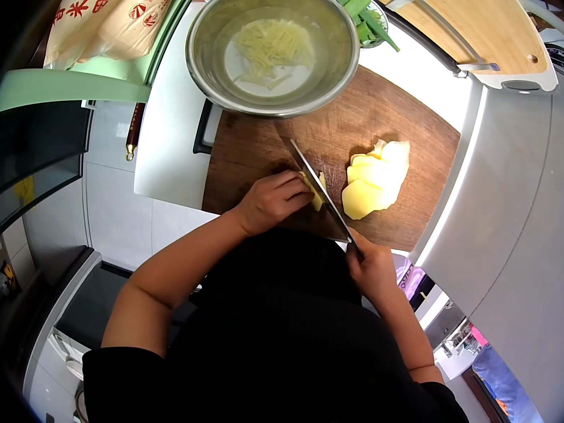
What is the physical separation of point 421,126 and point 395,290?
289mm

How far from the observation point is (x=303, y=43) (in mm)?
235

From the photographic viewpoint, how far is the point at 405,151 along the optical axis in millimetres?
290

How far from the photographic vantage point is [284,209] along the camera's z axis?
27.5cm

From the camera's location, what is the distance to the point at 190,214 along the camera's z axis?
49.73 inches

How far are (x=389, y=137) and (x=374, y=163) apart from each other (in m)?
0.075

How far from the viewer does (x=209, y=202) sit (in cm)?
32.8

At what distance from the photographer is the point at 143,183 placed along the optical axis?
1.047 feet

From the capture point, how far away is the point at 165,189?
0.324 metres

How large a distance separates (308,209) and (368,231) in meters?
0.132

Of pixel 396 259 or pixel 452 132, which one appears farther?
pixel 396 259

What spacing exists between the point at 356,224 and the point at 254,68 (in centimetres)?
30.6

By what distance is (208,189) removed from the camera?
0.319 meters

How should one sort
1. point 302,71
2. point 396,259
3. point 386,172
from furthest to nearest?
point 396,259, point 386,172, point 302,71

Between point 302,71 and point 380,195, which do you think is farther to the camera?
point 380,195

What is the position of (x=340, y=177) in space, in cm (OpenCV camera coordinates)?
(9.2, -5.4, 33.5)

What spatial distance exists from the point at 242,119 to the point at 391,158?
227mm

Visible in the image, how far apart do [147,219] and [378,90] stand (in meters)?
1.332

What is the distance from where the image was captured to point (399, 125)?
0.308 meters

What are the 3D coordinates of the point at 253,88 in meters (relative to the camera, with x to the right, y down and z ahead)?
(-0.043, -0.167, 0.261)

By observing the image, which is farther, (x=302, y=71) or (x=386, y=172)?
(x=386, y=172)

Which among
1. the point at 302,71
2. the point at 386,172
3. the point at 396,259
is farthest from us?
the point at 396,259

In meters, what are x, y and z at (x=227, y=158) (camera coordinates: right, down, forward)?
(-0.079, -0.076, 0.300)
